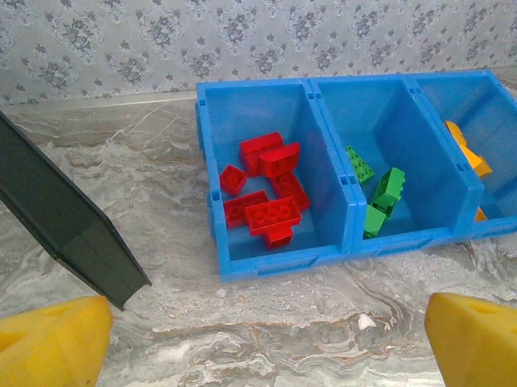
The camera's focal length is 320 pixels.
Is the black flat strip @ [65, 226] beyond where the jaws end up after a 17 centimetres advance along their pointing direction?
no
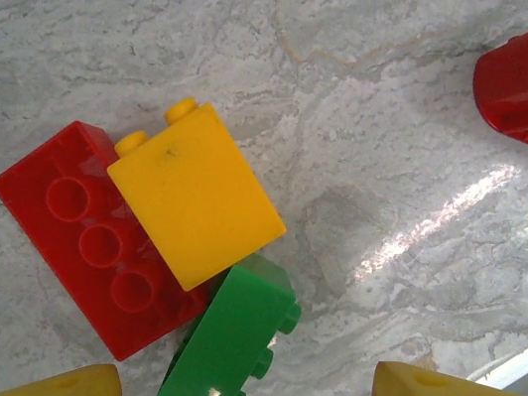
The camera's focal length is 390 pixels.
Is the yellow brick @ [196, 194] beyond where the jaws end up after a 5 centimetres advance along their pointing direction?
no
